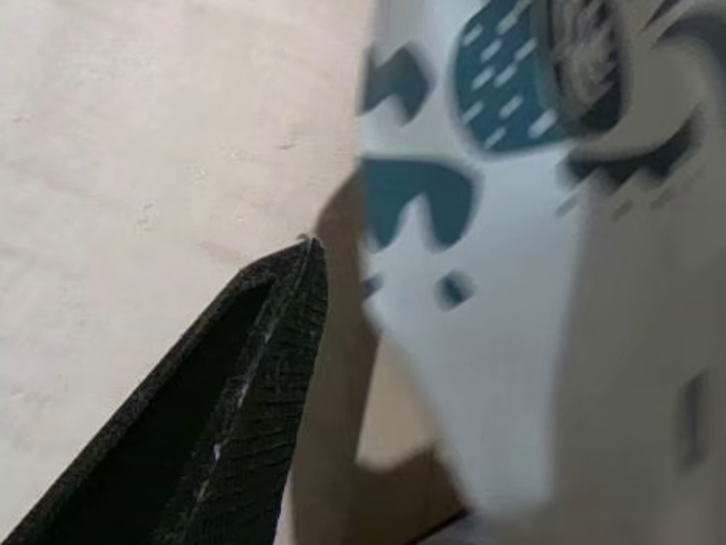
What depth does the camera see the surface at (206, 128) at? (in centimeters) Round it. 23cm.
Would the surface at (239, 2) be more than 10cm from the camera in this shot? Yes.
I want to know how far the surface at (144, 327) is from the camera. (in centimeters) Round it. 20cm.
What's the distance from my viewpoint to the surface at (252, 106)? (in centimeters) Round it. 24cm.
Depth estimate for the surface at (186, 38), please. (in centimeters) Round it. 25cm.
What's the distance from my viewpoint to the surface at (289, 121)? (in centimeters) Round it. 24cm.
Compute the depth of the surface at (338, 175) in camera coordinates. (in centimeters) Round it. 24cm.
